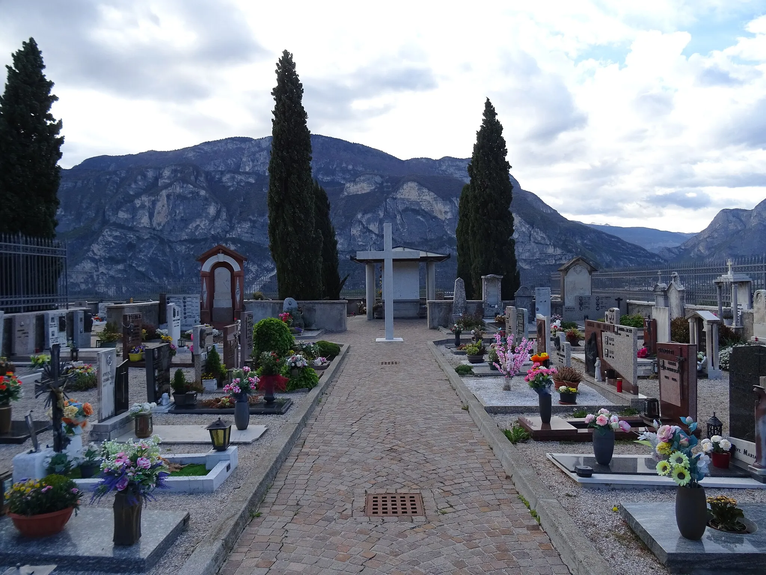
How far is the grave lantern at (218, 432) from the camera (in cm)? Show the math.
Opposite edges: (220, 417), (220, 451)
Physical size: about 39.0 cm
Size in pixels = 451 - 417 = 34 px
Focal length: about 520 px
Distance from the camera = focal length * physical size / size in pixels = 520 * 39.0 / 34 = 596.5 cm
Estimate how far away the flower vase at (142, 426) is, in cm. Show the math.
Opposite edges: (143, 413), (143, 438)
Physical size: about 34.1 cm
Size in pixels = 438 - 413 = 25 px
Distance from the camera = focal length * physical size / size in pixels = 520 * 34.1 / 25 = 709.3 cm
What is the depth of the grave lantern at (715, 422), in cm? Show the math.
Opposite edges: (713, 411), (714, 435)
Physical size: about 29.8 cm
Size in pixels = sqrt((714 - 713)^2 + (435 - 411)^2) = 24 px
Distance from the camera = focal length * physical size / size in pixels = 520 * 29.8 / 24 = 645.7 cm
